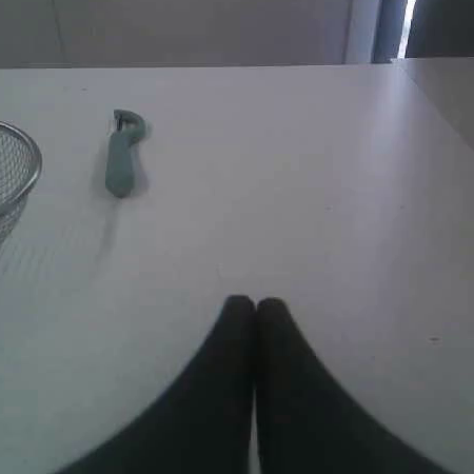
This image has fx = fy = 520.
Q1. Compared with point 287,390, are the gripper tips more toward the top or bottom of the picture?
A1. The gripper tips are closer to the top edge than point 287,390.

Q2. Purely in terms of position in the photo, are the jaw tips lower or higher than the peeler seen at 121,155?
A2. In the photo, the jaw tips appear lower than the peeler seen at 121,155.

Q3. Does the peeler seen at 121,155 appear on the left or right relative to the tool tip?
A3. Going by the photo, left.

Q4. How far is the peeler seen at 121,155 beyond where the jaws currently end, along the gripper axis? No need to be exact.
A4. The peeler seen at 121,155: 37 cm.

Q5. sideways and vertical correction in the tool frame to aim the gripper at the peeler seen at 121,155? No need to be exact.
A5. It's 12 cm left and 6 cm down in the gripper's frame.

